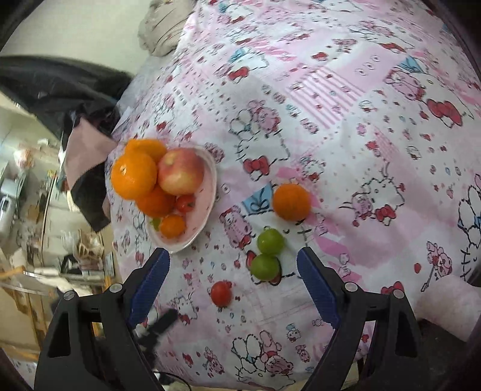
Operator: Would the green lime at (x=269, y=241) make it through a 8 centimetres-wide passage? Format: JSON
Robot: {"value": true}
Operator: In this image, which is closer: the pink cartoon-print cloth or the apple at (x=181, y=168)? Format: JSON
Robot: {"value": "pink cartoon-print cloth"}
